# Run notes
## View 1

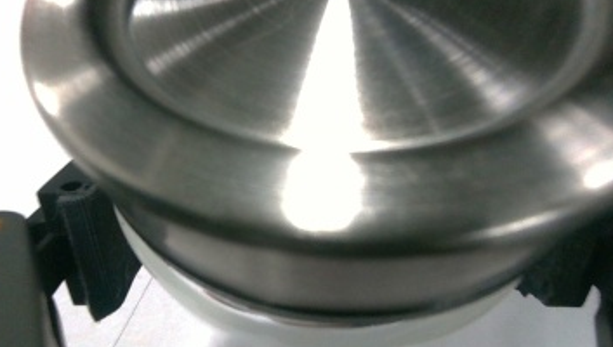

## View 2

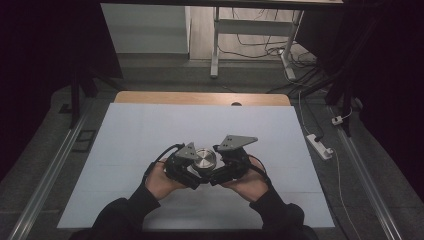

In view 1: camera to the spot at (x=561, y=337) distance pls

17.7 centimeters

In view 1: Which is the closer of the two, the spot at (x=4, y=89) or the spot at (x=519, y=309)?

the spot at (x=519, y=309)

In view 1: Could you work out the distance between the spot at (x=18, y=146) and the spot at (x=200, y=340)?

14.3 centimeters

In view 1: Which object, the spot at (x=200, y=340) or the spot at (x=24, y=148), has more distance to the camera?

the spot at (x=24, y=148)

